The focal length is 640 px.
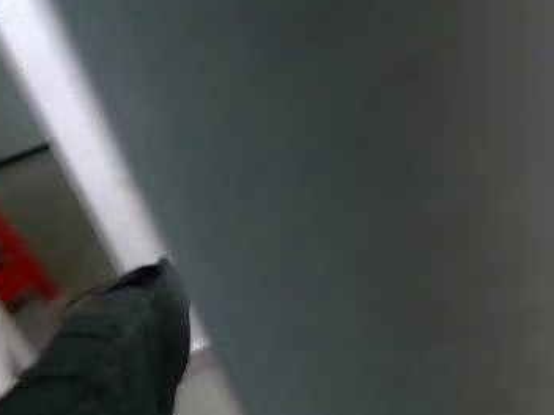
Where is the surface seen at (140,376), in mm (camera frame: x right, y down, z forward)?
(-16, 20, 77)

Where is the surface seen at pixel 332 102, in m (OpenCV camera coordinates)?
(0.004, -0.008, 0.050)

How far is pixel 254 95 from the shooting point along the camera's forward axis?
53mm

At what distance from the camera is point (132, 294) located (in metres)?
0.088

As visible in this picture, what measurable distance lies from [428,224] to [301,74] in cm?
1.6

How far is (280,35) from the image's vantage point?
49mm

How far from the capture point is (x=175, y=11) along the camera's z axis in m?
0.053

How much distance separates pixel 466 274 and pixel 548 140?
13 millimetres

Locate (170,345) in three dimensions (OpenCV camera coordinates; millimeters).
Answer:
(-14, 18, 87)

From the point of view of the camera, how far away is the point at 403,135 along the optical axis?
0.165 feet

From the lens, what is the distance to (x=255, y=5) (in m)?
0.049

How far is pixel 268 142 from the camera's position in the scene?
54 mm

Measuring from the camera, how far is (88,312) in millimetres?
86

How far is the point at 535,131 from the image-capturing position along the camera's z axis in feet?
0.162

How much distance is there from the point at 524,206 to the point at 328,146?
0.056 feet
